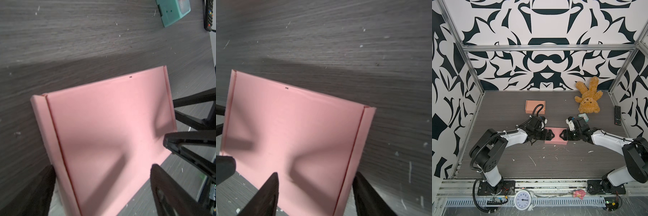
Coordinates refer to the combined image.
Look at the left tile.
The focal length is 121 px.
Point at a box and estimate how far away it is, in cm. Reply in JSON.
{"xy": [107, 121], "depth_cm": 9.9}
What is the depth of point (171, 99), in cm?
15.5
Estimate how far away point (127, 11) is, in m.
0.176
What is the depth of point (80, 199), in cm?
8.3
